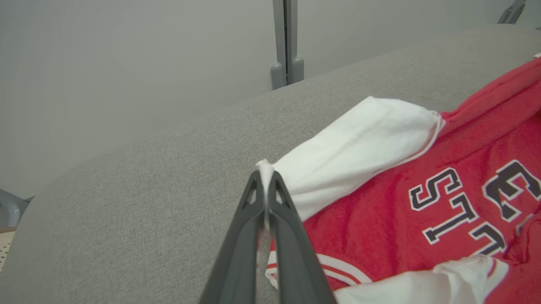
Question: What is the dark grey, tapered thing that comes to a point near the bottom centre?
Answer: the gripper's fingers

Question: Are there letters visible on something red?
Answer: yes

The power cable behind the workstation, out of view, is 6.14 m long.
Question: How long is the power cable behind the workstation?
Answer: The power cable is 6.14 m long.

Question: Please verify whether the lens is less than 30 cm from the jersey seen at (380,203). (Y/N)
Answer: Y

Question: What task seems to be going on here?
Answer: handling or folding clothing

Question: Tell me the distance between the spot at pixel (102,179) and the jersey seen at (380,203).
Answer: approx 35.5 cm

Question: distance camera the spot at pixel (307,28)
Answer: Somewhere near 58.0 cm.

